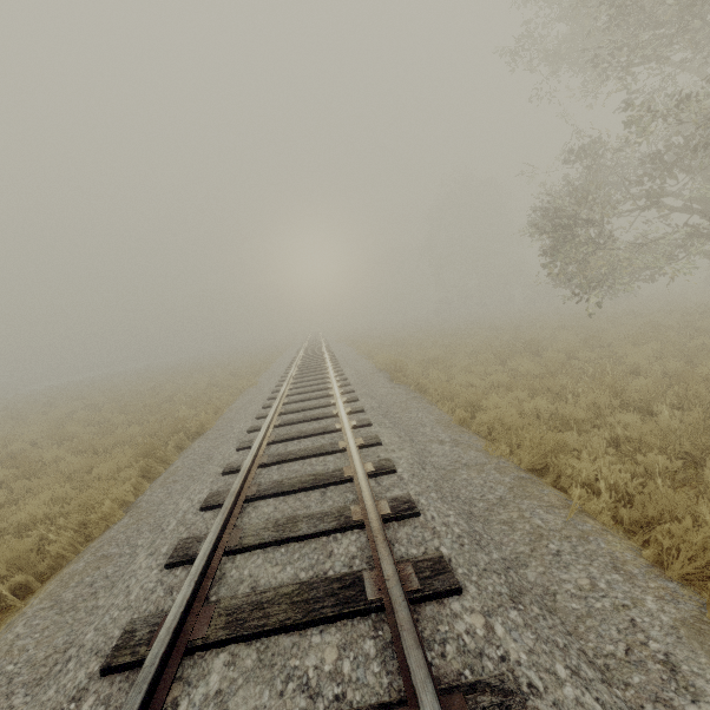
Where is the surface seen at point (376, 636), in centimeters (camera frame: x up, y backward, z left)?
(-183, -251, -14)

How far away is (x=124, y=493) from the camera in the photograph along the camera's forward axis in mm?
5928

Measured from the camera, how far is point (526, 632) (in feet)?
7.87

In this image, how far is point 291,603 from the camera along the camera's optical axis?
2.84m

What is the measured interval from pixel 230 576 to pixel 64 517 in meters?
4.75

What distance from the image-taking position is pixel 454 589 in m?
2.74

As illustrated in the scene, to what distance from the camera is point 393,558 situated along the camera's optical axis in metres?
3.14

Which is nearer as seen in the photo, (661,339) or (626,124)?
(626,124)

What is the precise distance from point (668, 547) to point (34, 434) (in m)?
17.0

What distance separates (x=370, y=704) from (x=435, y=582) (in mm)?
960

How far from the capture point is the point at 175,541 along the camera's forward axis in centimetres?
408

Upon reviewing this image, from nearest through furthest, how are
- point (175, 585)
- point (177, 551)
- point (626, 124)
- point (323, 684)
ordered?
point (323, 684) → point (175, 585) → point (177, 551) → point (626, 124)

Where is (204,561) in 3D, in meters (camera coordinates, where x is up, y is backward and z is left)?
(-1.76, -3.23, 1.28)

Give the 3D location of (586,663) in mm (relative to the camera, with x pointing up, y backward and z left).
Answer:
(-1796, -2256, -1350)

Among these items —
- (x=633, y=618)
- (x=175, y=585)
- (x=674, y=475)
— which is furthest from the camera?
(x=674, y=475)

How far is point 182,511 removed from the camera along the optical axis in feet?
15.9

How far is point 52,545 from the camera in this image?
547 cm

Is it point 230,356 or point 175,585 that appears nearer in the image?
point 175,585

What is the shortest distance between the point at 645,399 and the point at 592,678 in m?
6.37

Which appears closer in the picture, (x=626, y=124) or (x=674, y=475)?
(x=674, y=475)

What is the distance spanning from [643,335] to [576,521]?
11.9 metres

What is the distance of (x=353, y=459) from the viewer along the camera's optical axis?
196 inches
